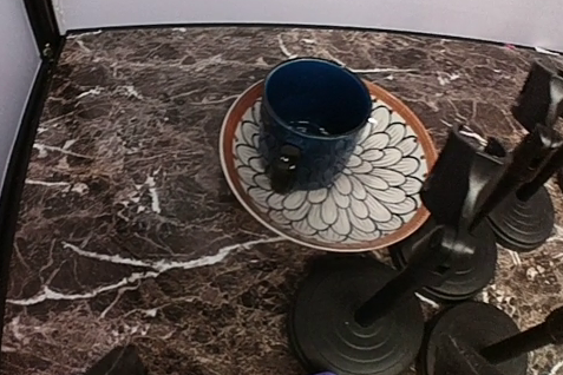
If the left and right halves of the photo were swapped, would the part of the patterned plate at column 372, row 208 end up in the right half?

No

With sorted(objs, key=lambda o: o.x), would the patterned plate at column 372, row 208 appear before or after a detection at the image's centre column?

After

